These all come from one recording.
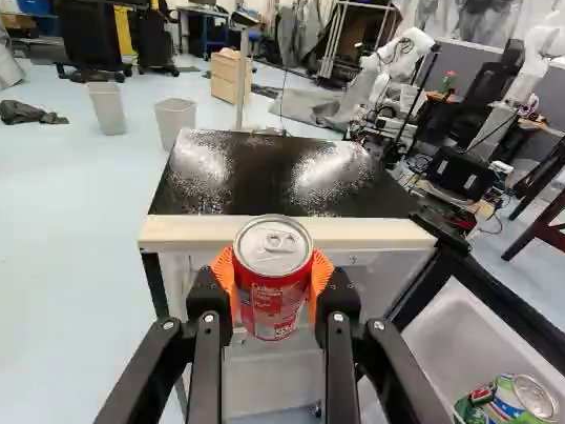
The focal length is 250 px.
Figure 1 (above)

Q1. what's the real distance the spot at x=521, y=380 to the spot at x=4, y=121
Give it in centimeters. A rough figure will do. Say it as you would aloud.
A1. three hundred forty-two centimetres

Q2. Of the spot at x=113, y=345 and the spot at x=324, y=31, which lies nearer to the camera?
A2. the spot at x=113, y=345

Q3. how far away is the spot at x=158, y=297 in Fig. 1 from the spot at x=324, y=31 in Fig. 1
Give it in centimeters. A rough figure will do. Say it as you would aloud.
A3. six hundred nineteen centimetres

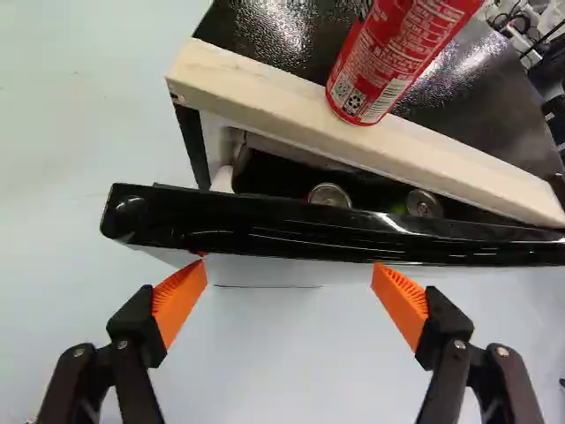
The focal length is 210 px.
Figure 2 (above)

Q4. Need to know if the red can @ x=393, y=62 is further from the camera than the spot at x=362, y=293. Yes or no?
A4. no

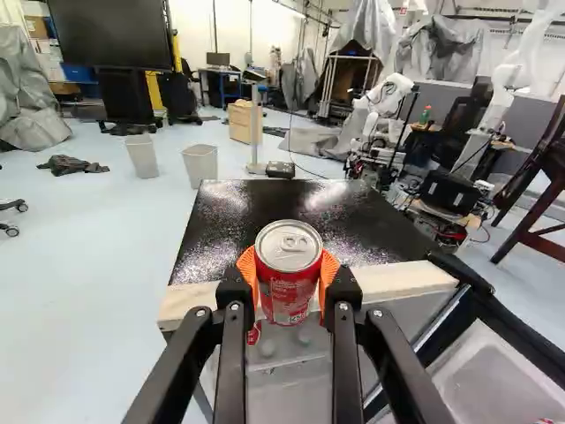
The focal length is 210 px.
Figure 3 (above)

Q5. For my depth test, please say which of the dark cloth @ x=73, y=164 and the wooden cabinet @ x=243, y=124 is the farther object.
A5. the wooden cabinet

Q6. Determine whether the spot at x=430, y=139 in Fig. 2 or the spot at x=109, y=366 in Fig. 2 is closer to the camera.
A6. the spot at x=109, y=366 in Fig. 2

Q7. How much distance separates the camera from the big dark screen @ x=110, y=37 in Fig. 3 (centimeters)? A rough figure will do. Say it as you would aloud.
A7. two hundred seventy-three centimetres

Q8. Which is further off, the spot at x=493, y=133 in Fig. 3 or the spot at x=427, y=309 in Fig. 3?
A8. the spot at x=493, y=133 in Fig. 3

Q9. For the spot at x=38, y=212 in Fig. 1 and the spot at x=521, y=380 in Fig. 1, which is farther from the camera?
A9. the spot at x=38, y=212 in Fig. 1

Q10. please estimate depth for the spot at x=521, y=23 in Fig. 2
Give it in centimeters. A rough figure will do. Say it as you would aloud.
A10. one hundred forty-four centimetres

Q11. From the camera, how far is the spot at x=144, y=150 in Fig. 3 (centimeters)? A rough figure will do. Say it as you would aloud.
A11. two hundred eight centimetres

